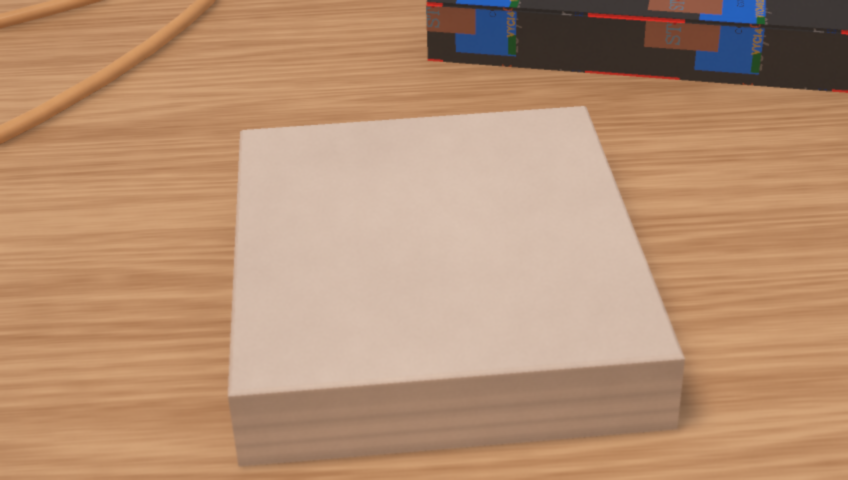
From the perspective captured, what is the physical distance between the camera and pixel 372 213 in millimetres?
325

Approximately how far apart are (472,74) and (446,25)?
18 mm

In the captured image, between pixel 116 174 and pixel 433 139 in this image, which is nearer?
pixel 433 139

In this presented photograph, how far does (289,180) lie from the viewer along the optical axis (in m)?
0.339

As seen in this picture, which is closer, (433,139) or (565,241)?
(565,241)

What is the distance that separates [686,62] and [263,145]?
145mm

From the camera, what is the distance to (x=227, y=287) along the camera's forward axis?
0.338 metres

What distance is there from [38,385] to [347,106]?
146 mm

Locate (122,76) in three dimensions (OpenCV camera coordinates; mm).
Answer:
(-99, -54, 435)

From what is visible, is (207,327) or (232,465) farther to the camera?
(207,327)

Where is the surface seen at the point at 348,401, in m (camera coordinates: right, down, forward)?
(-0.016, 0.034, 0.276)

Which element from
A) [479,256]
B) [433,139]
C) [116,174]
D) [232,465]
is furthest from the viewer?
[116,174]

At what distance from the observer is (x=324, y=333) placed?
287mm

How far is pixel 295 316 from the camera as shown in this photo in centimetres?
29.2

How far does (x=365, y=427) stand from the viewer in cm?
28.1

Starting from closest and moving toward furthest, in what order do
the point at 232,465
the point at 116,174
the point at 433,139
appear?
the point at 232,465 < the point at 433,139 < the point at 116,174

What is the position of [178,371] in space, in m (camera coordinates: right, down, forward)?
(-0.058, 0.031, 0.312)

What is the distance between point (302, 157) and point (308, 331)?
0.073 m

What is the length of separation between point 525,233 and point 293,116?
12.0 centimetres

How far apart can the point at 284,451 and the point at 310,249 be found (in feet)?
0.173

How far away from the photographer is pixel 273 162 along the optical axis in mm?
346

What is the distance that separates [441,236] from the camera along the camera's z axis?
0.316 meters

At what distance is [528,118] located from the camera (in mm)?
361
